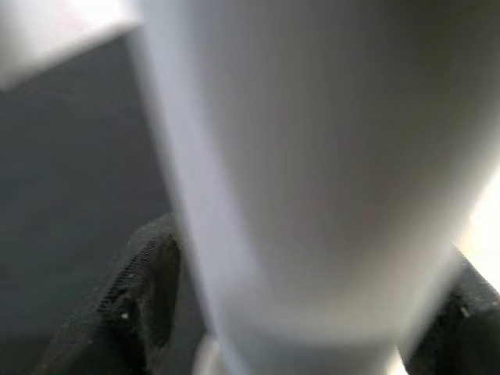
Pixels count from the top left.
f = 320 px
Prompt: What's the z-distance of the leg @ (312, 157) from the camera? Tell me briefly.
Response: It's 62 mm away.

Prompt: What's the z-distance of the surface at (417, 198) from the camera? Tell me briefly.
Response: It's 68 mm away.

Prompt: What's the z-distance of the surface at (145, 309) from the camera? Tell me briefly.
Response: It's 68 mm away.

